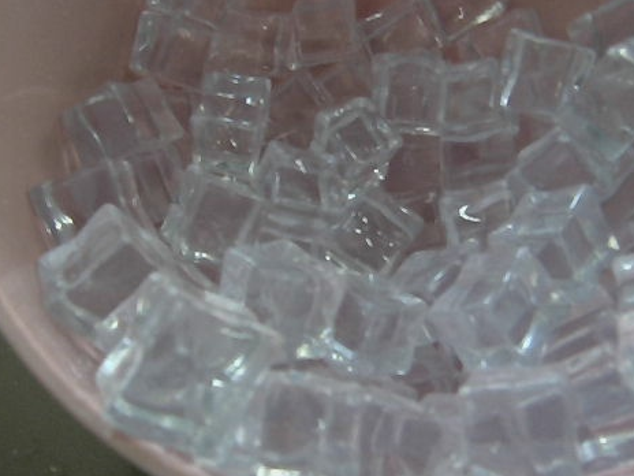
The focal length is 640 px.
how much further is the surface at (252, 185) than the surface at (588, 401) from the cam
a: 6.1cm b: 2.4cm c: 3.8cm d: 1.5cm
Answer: a: 6.1cm
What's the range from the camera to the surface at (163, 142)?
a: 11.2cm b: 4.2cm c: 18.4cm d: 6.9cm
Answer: c: 18.4cm
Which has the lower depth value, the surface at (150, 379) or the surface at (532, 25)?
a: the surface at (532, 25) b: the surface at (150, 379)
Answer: b: the surface at (150, 379)
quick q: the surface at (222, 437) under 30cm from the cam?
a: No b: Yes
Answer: b: Yes
